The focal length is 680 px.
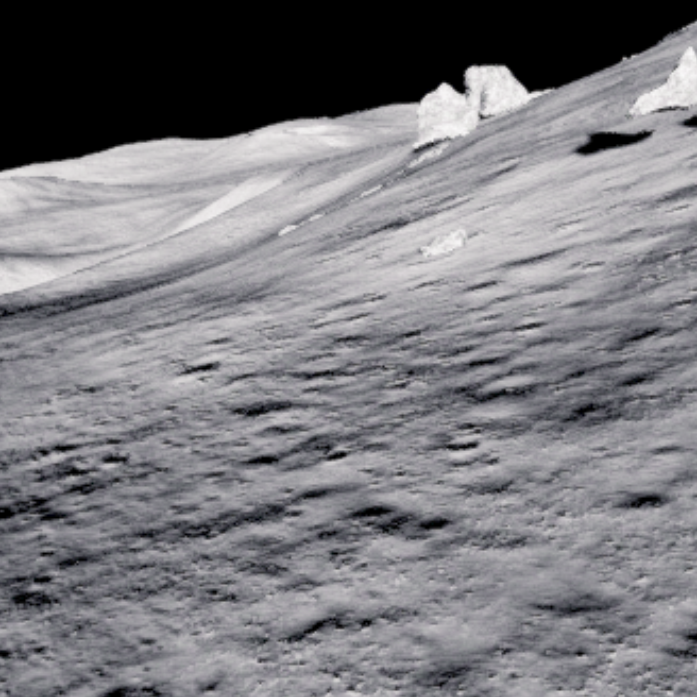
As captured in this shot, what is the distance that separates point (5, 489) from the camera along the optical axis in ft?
55.4

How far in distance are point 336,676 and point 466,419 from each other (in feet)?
22.3

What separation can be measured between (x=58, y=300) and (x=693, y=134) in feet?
190

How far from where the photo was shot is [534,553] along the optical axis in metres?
9.52

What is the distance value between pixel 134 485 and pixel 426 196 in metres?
28.4

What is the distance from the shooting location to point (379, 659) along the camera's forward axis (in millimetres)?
8275

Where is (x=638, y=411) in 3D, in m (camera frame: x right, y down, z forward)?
(5.21, 1.14, 12.38)

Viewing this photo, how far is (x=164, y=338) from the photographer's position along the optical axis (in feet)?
95.7

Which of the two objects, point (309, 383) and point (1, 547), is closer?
point (1, 547)

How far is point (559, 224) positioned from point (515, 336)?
9.84m

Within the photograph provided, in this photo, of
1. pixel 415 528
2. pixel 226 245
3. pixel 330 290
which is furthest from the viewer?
pixel 226 245

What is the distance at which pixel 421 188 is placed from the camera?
4233cm

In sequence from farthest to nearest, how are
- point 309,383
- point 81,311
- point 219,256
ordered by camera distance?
point 219,256 > point 81,311 > point 309,383

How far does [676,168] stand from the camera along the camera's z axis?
26429mm

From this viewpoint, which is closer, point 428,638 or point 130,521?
point 428,638

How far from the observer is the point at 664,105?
26113 millimetres

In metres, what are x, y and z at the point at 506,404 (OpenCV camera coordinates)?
(3.24, 1.17, 14.06)

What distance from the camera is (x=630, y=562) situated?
8866 millimetres

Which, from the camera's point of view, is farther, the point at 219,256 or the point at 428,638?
the point at 219,256

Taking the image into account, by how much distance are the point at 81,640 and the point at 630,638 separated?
7.65 meters

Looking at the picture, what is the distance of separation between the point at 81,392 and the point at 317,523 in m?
15.9

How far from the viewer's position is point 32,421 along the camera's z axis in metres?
22.3

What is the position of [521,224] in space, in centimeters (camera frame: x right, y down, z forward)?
(686, -493, 2737)
